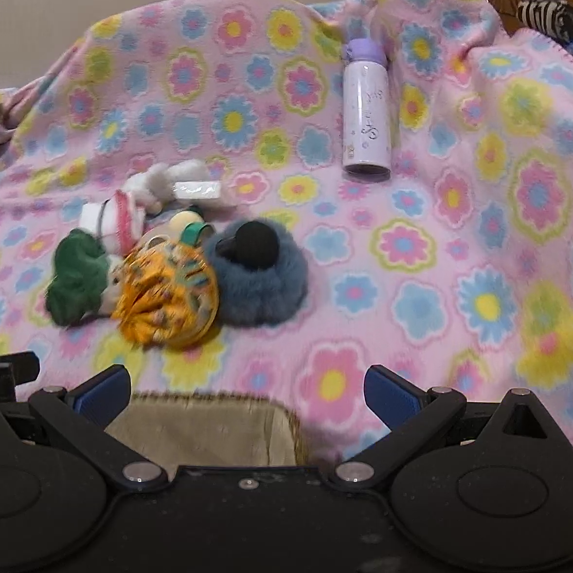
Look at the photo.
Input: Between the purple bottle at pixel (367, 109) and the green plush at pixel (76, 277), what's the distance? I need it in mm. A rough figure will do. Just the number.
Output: 383
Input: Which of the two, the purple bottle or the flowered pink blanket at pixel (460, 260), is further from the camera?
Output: purple bottle
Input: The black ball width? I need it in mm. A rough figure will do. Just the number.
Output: 38
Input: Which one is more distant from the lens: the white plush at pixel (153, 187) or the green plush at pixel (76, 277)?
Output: white plush
